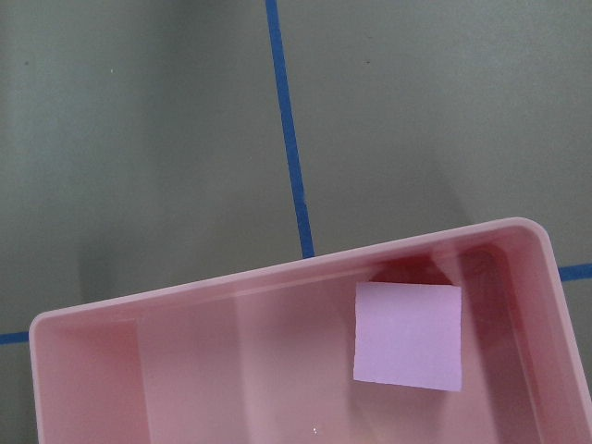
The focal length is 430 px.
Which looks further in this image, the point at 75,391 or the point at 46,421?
the point at 75,391

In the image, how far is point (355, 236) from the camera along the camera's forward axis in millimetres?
339

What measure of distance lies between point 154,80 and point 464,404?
1.257 ft

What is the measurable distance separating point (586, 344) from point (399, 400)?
0.436 ft

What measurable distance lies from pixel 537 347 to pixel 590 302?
0.064 m

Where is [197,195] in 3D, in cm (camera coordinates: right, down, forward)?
(-8.9, -2.2, 38.4)

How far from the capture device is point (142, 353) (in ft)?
1.243

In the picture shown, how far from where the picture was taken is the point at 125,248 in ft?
1.312

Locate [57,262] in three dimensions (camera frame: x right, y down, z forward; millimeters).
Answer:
(-236, 41, 421)

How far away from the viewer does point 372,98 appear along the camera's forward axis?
347mm

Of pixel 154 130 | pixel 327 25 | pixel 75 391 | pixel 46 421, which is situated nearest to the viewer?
pixel 46 421

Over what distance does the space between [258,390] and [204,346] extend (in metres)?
0.059

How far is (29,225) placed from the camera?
1.430 ft

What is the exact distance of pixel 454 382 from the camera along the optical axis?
0.817 ft

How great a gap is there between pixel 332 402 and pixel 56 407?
197mm

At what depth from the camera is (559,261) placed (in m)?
0.297

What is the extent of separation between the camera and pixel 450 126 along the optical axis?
0.327 metres

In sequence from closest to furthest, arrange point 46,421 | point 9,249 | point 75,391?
point 46,421
point 75,391
point 9,249

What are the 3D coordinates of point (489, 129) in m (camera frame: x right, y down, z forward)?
(0.145, -0.068, 0.319)

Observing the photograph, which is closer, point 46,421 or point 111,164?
point 46,421

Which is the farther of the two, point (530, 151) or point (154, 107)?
point (154, 107)

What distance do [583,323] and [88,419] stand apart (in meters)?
0.360

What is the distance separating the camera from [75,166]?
1.398ft
